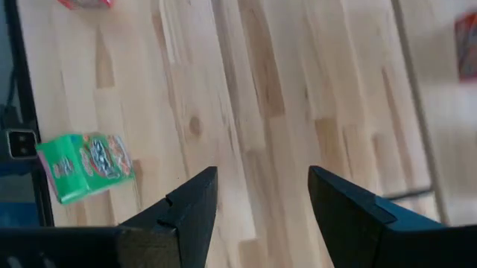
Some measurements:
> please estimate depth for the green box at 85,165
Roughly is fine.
0.29 meters
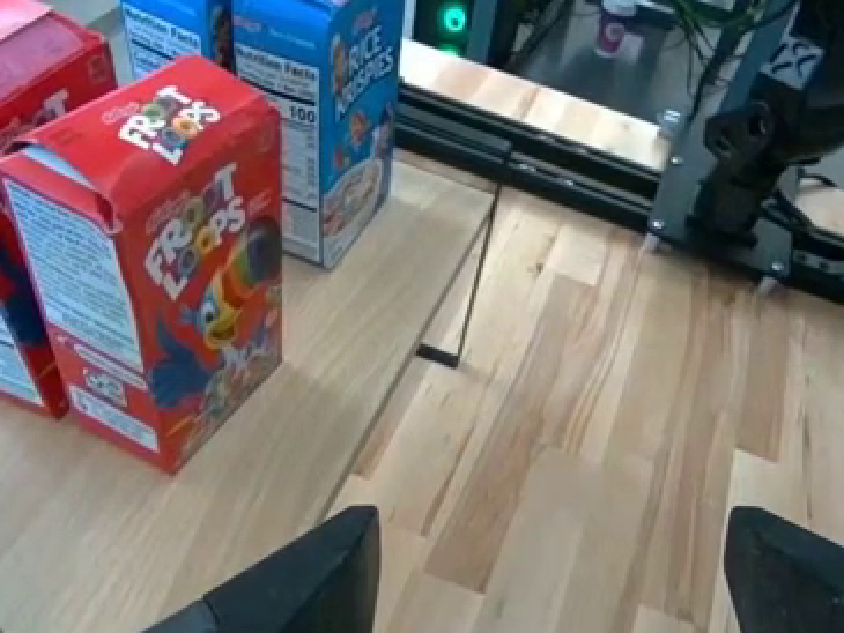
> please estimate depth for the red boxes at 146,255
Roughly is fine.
0.20 meters
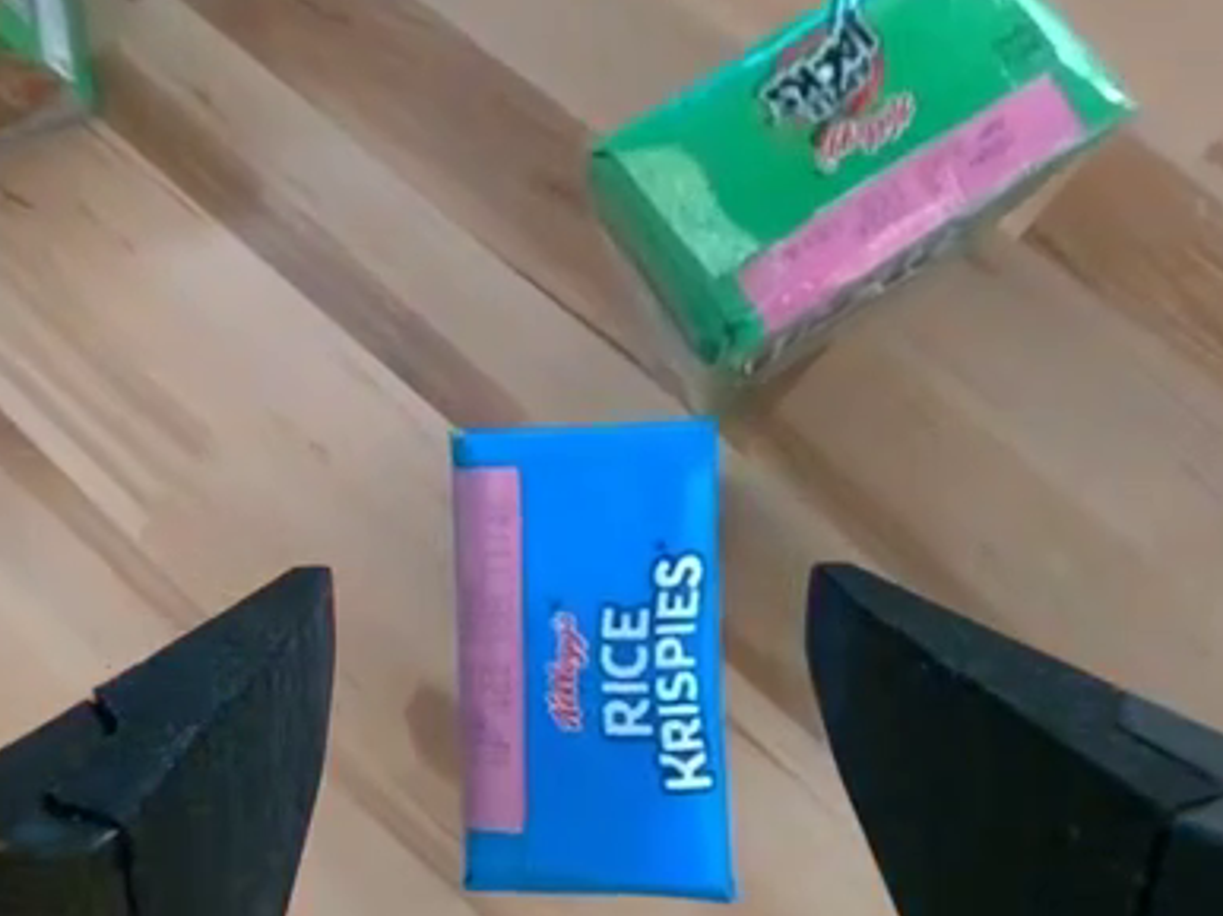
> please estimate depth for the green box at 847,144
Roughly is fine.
0.15 meters
